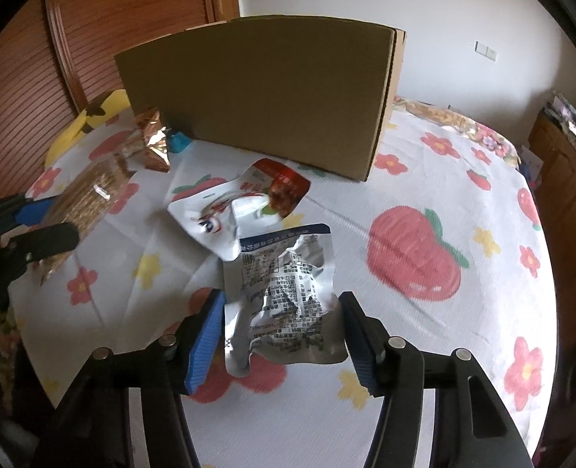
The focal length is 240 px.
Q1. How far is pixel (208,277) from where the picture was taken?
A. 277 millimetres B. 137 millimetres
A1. B

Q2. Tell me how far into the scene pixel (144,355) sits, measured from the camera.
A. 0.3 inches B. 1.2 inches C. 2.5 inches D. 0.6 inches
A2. C

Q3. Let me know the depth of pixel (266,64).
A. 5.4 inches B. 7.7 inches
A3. A

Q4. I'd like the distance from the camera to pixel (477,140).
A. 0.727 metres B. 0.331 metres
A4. A

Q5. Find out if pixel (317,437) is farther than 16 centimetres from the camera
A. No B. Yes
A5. A

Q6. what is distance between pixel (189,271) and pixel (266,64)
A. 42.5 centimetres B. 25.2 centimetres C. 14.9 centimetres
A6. C

